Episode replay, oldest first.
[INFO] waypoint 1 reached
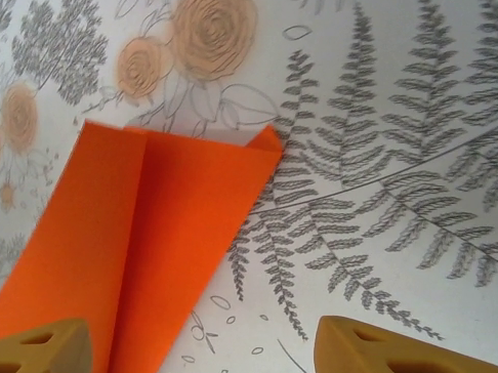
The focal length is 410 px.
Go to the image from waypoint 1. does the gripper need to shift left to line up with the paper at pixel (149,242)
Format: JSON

{"estimate": true}

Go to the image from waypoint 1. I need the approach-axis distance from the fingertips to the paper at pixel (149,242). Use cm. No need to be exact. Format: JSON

{"estimate_cm": 8}

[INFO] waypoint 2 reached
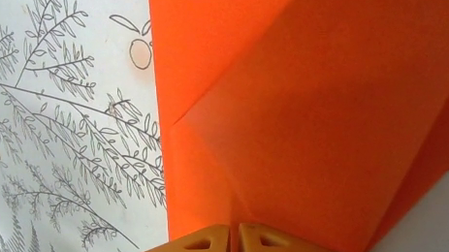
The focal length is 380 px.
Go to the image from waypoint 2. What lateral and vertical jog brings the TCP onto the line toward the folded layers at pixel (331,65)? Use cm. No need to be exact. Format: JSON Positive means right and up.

{"right_cm": 2, "up_cm": 5}

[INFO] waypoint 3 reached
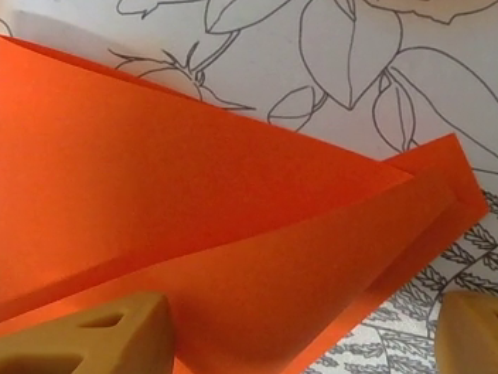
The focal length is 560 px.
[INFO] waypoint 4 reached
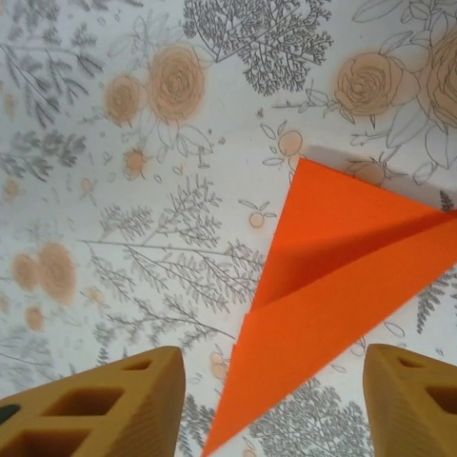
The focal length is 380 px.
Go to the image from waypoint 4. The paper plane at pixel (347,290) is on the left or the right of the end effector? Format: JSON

{"estimate": "right"}

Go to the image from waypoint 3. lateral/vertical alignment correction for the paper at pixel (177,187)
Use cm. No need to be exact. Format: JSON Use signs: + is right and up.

{"right_cm": -2, "up_cm": 2}

